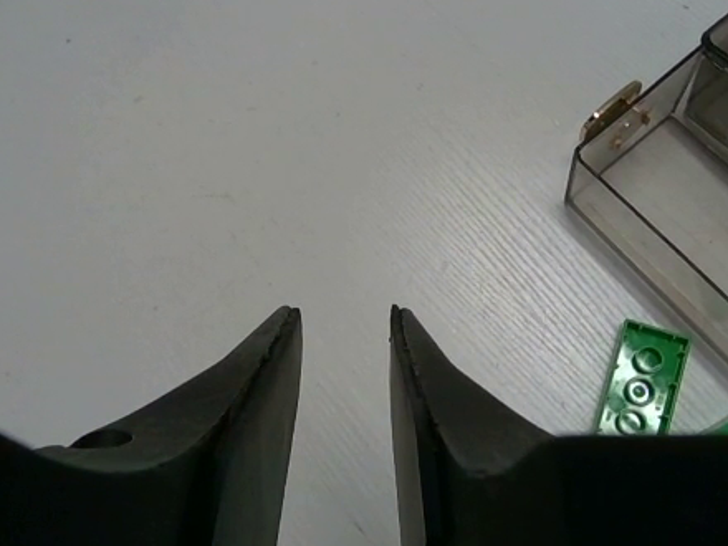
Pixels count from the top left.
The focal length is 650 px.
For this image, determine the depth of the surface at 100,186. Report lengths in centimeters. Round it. 42
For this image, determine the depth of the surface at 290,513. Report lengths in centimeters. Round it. 34
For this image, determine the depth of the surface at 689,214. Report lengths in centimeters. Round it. 34
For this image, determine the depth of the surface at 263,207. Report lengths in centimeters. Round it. 39
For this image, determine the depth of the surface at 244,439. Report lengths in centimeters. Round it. 9
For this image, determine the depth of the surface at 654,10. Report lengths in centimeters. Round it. 37
